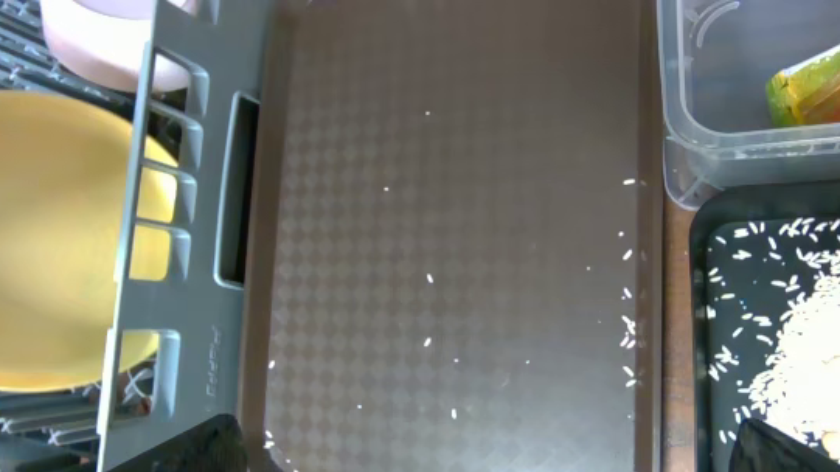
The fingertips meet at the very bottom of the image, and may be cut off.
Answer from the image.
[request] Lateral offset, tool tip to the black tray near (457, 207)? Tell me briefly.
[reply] About 0.7 inches to the left.
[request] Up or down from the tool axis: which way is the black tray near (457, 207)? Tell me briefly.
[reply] Go down.
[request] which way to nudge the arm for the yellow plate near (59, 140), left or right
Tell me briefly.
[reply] For the yellow plate, it's left.
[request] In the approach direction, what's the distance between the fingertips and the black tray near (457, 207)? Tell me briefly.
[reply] Approx. 10.1 inches.
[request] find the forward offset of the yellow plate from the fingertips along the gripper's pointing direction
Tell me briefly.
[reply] Still 10.9 inches.
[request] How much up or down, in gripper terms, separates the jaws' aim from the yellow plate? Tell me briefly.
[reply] 0.6 inches up relative to the gripper axis.
